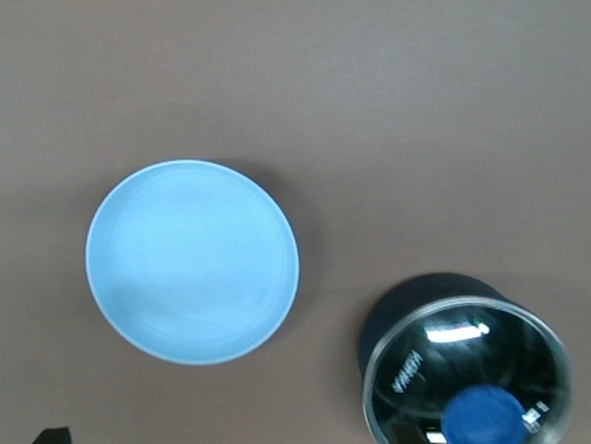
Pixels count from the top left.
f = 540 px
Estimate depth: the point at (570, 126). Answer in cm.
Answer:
48.6 cm
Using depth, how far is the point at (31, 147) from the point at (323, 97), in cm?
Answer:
27.6 cm
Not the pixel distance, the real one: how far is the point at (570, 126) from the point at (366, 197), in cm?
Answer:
18.8 cm
